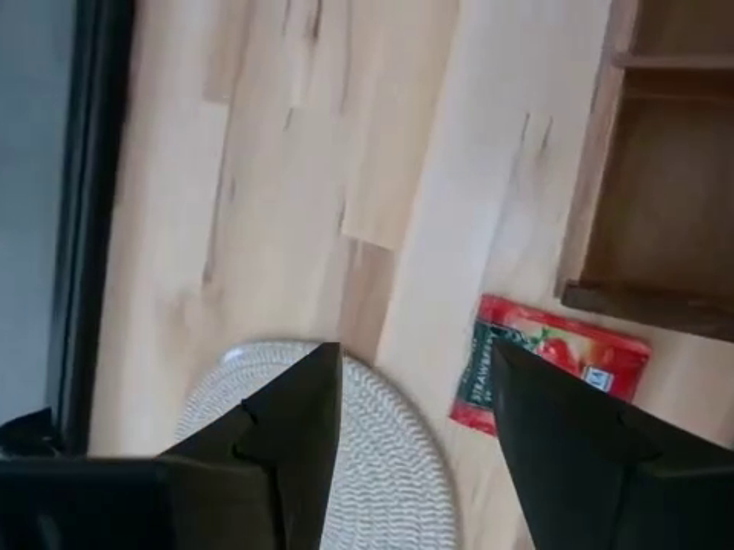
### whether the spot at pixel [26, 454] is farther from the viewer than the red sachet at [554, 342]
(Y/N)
Y.

